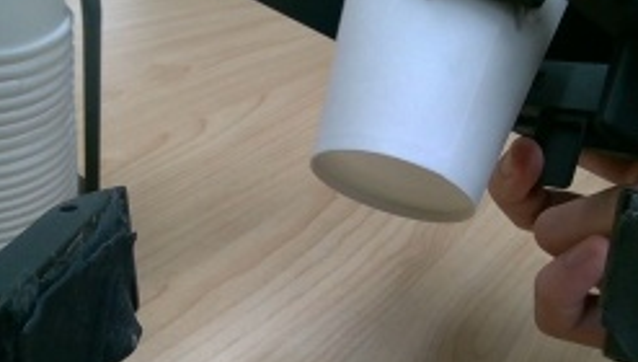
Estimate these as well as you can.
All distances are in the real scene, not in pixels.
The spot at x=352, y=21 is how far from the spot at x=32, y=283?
roughly 5.2 inches
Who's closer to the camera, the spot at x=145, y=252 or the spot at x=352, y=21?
The spot at x=352, y=21, I think.
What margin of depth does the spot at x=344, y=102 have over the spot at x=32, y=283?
Roughly 4.0 inches farther from the camera.
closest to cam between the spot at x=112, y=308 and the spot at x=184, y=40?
The spot at x=112, y=308.
